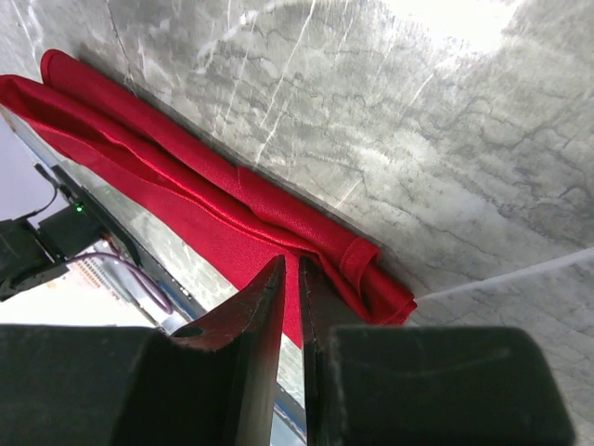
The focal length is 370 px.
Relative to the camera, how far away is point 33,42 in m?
0.257

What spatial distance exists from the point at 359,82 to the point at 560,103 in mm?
42

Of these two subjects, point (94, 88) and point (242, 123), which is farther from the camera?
point (94, 88)

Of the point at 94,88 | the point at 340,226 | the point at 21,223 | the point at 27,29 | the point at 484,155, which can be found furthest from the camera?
the point at 21,223

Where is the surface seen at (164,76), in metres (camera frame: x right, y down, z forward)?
(-0.059, -0.061, 0.153)

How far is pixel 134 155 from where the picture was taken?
0.620 feet

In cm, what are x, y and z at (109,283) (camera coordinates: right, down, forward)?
(-55.1, 17.8, 102.5)

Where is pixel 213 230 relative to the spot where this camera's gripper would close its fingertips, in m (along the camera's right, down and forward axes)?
(-0.043, -0.013, 0.044)

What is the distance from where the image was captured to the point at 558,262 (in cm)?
7.9

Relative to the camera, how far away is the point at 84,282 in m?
1.022

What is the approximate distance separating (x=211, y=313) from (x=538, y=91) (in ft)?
0.271

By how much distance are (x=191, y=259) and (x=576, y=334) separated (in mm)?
271

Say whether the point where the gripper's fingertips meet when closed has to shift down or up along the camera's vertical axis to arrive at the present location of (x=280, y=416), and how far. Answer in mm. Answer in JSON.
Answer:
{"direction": "down", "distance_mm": 215}

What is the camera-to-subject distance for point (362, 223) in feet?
0.389

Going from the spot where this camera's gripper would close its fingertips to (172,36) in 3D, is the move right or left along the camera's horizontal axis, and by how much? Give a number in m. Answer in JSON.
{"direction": "left", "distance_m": 0.043}

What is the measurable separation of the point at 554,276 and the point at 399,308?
4.7 centimetres

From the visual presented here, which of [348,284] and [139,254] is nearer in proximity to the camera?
[348,284]

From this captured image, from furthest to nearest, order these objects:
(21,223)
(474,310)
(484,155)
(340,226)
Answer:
(21,223)
(340,226)
(474,310)
(484,155)

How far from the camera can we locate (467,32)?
6.5 cm

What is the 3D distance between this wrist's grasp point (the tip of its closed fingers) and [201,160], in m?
0.059

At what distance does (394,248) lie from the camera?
0.377 ft

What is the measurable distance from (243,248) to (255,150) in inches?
2.35

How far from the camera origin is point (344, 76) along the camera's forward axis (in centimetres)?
9.0

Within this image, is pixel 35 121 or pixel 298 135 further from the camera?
pixel 35 121

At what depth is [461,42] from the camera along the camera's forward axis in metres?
0.067

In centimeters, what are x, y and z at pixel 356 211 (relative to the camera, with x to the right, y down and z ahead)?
(1.7, -0.3, 11.7)

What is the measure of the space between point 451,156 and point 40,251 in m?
0.520
